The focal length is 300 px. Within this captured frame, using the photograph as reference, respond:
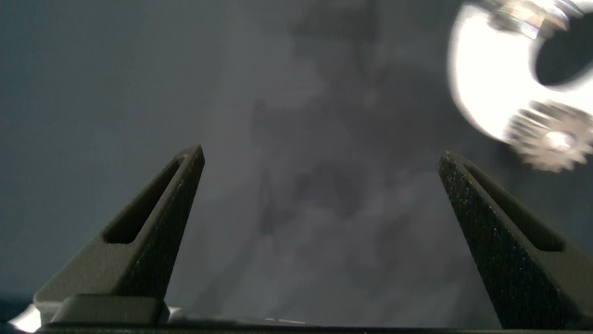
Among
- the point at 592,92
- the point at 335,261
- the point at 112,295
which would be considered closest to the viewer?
the point at 112,295

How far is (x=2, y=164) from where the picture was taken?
0.288 metres

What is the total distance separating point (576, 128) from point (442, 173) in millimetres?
161

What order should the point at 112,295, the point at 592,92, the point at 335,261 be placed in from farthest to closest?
the point at 335,261 > the point at 592,92 > the point at 112,295

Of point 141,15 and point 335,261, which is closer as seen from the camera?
point 141,15

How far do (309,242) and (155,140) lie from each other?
0.165 meters

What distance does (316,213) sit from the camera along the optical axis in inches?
10.62

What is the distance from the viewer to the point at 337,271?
0.970 feet

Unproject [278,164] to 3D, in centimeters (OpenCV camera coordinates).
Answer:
(-1.5, -0.2, 25.3)

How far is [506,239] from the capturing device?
8.3 cm

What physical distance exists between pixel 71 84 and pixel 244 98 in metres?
0.145

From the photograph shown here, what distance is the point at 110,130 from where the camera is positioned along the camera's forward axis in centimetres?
25.8

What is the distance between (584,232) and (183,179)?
1.043 feet

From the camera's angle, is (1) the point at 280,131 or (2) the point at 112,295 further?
(1) the point at 280,131

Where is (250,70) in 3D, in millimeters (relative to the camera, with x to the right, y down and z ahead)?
(-34, -72, 223)

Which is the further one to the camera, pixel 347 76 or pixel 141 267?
pixel 347 76

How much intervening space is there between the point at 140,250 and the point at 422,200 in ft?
0.755

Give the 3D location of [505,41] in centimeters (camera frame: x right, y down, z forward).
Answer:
(13.4, -8.0, 19.1)

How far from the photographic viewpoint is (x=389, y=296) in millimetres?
301

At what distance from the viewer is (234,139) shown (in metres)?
0.248

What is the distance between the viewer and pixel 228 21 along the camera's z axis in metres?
0.211

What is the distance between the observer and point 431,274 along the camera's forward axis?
0.928 feet

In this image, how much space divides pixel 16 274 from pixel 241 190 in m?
0.314
